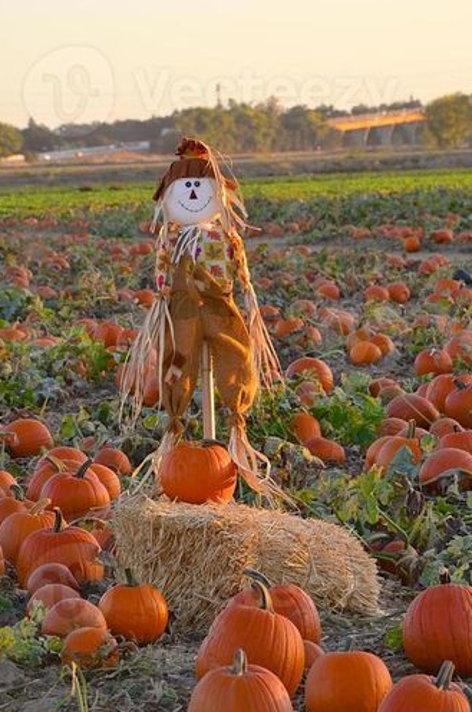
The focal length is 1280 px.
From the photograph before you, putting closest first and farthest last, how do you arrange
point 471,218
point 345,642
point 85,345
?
point 345,642 → point 85,345 → point 471,218

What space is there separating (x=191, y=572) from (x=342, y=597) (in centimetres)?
52

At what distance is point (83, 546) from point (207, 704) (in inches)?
62.8

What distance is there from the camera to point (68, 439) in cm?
718

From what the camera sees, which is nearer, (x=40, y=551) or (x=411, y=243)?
(x=40, y=551)

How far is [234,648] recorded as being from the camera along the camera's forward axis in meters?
3.49

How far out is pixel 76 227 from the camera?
28438 millimetres

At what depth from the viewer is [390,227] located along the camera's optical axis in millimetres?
21122

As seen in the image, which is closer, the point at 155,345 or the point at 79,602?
the point at 79,602

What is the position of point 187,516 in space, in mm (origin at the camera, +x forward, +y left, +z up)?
(4333, 165, -543)

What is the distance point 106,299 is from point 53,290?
1.12 m

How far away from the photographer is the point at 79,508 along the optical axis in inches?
212

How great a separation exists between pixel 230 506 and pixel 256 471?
32cm

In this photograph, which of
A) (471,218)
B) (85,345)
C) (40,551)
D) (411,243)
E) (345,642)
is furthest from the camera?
(471,218)

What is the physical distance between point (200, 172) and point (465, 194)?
22.5 m

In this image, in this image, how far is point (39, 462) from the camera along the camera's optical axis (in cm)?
610

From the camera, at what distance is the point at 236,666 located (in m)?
3.19

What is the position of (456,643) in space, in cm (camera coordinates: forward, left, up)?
(370, -64, -84)

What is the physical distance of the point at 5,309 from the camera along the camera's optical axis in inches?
483

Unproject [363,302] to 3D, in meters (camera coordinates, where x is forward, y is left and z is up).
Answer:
(13.04, -1.31, 0.55)

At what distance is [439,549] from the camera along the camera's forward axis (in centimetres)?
493

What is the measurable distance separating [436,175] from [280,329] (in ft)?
129
